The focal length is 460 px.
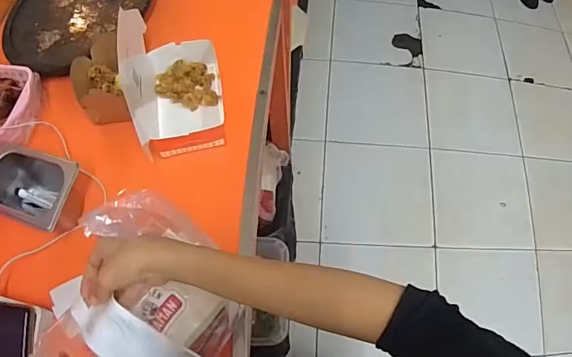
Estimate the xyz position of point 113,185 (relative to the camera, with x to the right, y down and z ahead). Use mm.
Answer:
(-287, 11, 718)

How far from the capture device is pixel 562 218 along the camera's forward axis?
1590mm

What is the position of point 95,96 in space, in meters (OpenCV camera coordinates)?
(-0.338, -0.143, 0.748)

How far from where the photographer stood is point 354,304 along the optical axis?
355mm

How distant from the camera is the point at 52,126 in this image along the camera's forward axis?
0.747 meters

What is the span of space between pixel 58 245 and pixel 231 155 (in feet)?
1.129

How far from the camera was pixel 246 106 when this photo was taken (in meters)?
0.763

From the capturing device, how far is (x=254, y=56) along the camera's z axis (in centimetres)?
80.5

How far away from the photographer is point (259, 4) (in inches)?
33.78

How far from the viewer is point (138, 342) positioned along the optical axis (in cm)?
41.5

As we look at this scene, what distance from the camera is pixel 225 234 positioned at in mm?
741

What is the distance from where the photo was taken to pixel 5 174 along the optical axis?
641mm

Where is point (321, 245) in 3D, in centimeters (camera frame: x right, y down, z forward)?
(12.1, 22.8, 154.8)
